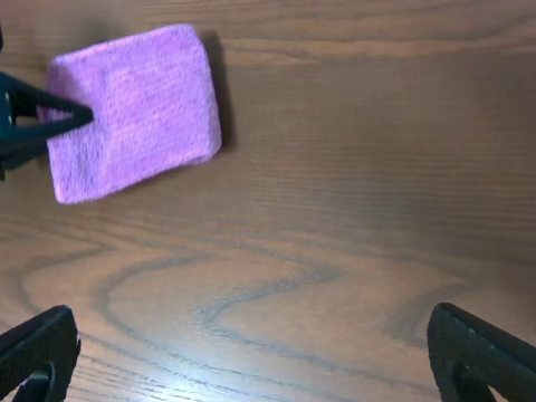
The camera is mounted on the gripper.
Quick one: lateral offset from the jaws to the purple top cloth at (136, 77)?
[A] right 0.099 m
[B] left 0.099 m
[B] left 0.099 m
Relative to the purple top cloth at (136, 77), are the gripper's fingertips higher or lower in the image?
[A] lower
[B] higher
[A] lower
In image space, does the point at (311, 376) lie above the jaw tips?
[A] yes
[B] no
[B] no
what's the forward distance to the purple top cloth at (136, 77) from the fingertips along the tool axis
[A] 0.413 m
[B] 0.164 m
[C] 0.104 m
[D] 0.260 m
[D] 0.260 m
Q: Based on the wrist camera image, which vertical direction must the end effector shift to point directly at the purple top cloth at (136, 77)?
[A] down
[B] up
[B] up
